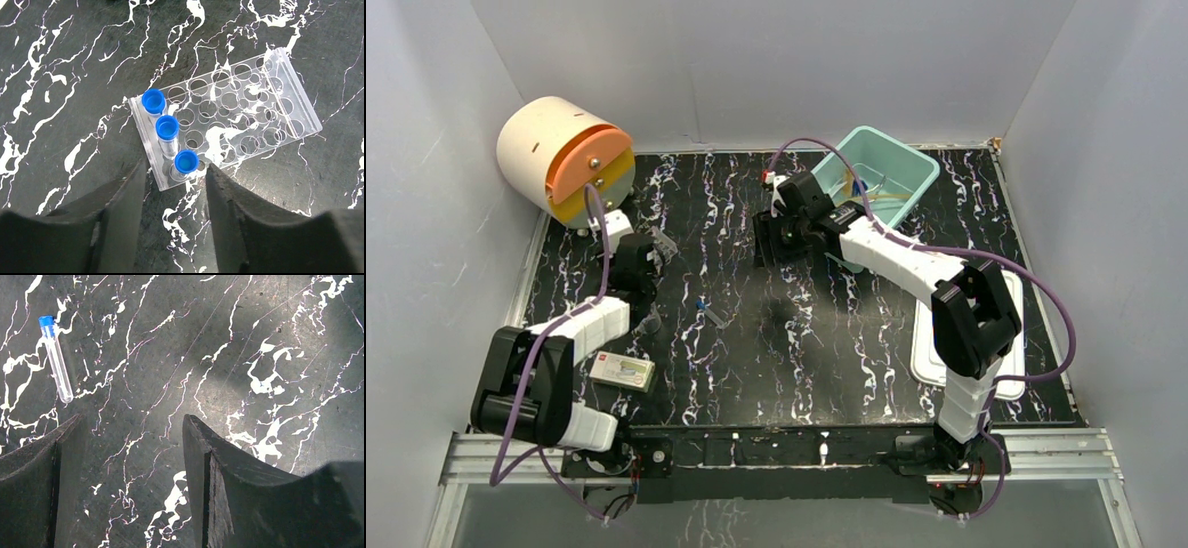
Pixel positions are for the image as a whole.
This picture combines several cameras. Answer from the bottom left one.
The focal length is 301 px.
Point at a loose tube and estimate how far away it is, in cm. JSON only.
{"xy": [57, 364], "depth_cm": 29.3}
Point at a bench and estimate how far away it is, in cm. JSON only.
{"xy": [270, 285], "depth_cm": 21.7}
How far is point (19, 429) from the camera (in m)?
0.34
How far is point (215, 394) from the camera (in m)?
0.25
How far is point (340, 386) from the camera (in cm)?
21.4
